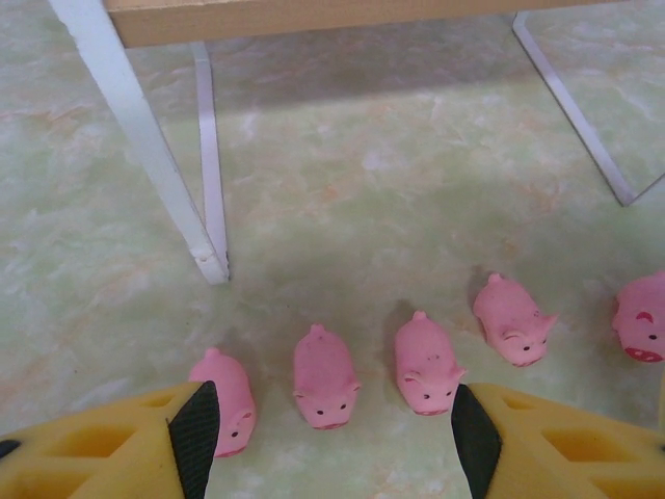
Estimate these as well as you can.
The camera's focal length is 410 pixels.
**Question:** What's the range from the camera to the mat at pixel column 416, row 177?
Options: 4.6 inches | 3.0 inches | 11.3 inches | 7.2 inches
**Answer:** 11.3 inches

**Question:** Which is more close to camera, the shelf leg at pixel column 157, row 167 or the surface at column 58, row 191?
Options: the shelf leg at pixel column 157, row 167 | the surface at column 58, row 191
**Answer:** the shelf leg at pixel column 157, row 167

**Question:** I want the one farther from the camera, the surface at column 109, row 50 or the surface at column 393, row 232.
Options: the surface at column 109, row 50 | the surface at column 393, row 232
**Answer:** the surface at column 393, row 232

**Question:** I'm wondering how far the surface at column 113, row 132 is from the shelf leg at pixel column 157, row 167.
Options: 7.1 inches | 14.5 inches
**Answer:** 7.1 inches

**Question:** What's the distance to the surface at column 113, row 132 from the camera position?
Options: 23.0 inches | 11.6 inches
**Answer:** 11.6 inches

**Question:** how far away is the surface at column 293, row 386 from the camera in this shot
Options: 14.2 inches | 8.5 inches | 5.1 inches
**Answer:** 8.5 inches

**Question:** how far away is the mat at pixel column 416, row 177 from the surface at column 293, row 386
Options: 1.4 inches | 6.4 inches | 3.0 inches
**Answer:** 6.4 inches

